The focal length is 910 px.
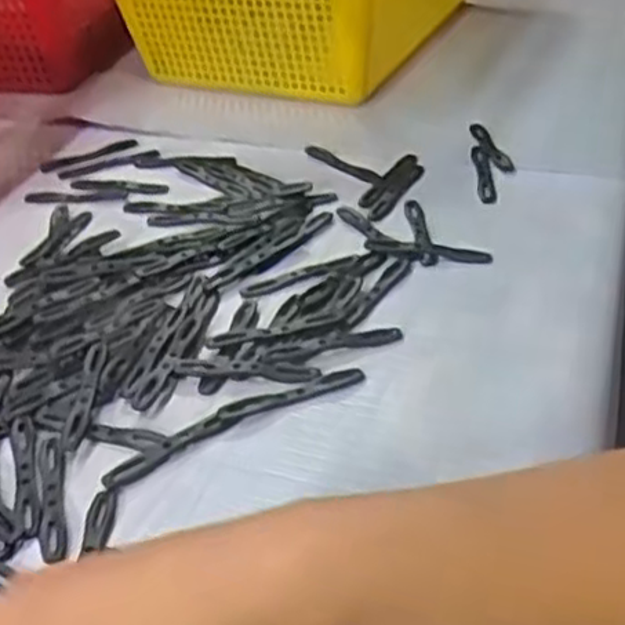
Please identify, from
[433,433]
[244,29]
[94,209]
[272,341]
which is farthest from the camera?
[244,29]

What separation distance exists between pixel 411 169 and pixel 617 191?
0.414 feet

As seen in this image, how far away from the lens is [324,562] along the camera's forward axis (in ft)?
0.722

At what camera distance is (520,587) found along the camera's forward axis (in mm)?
233

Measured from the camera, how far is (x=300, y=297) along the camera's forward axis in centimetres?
47.3

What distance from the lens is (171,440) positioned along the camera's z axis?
0.394 metres

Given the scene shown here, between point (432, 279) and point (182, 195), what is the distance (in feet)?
0.603

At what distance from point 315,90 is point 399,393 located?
13.08 inches

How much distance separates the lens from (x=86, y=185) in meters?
0.600

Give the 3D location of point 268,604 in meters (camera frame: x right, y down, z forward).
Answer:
(-0.010, 0.068, 0.215)

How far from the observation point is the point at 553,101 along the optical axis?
0.752m

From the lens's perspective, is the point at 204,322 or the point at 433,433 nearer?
the point at 433,433

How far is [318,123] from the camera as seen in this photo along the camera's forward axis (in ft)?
2.106

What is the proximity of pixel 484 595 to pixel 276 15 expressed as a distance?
0.494m

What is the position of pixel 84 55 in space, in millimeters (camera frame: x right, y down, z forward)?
(-179, -202, 720)

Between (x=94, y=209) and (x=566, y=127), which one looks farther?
(x=566, y=127)

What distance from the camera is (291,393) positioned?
0.417m

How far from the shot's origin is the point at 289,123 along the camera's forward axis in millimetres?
650

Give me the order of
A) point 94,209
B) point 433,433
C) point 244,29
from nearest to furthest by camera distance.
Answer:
point 433,433, point 94,209, point 244,29

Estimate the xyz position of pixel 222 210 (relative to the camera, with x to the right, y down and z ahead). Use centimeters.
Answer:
(-5.4, -6.2, 55.5)

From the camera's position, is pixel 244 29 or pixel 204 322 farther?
pixel 244 29

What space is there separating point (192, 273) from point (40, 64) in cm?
30.2

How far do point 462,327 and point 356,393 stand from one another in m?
0.067
